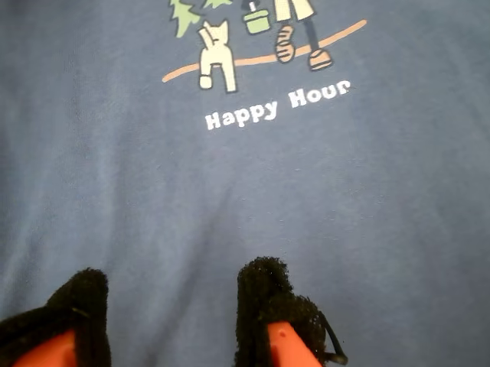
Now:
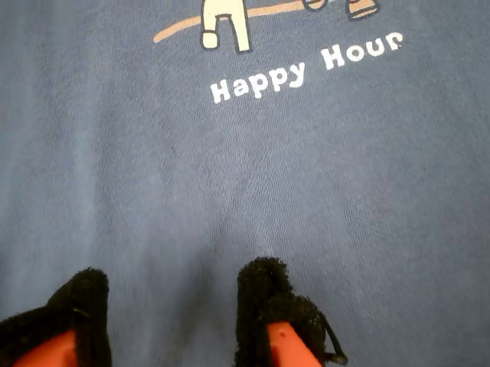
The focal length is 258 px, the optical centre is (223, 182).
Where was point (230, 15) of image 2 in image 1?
[221, 64]
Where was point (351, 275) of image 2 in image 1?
[307, 260]
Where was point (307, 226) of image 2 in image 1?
[276, 224]
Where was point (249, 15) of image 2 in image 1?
[236, 64]
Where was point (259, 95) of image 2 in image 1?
[242, 125]
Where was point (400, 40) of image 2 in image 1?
[347, 86]
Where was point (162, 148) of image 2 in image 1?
[167, 163]
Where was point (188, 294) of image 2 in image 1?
[185, 275]
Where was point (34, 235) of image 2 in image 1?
[63, 229]
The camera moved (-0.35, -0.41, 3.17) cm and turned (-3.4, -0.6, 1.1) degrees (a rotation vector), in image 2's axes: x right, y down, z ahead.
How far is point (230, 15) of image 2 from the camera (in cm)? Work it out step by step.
In image 1: (221, 64)
Lens distortion: small
With the camera's turn undone = (221, 64) rotated by (3.4, 0.6, -1.1) degrees = (221, 45)
Parallax in y = 45 - 15 = 30 px
Pixels from centre = 45 - 182 = -137 px
Depth = (focal length * move down - pixels from centre * move ahead) / parallax = (258 * (-0.41) - (-137) * 3.17) / 30 = (-105.78 - (-434.29)) / 30 = 328.51 / 30 = 11.0 cm
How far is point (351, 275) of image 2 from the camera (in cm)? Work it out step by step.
In image 1: (307, 260)
Lens distortion: small
With the camera's turn undone = (307, 260) rotated by (3.4, 0.6, -1.1) degrees = (310, 242)
Parallax in x = 310 - 351 = -41 px
Pixels from centre = 310 - 223 = 87 px
Depth = (focal length * move right - pixels from centre * move ahead) / parallax = (258 * (-0.35) - 87 * 3.17) / (-41) = (-90.3 - 275.79) / (-41) = -366.09 / (-41) = 8.9 cm
